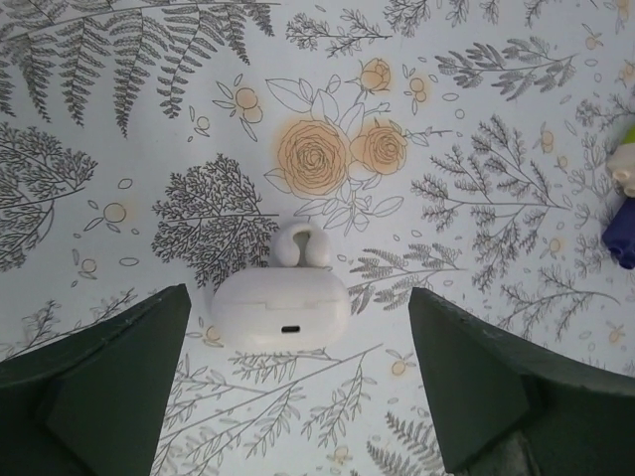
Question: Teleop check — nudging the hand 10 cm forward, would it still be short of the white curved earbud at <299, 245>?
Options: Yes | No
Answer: No

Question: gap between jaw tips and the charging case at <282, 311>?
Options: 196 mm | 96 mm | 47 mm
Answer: 47 mm

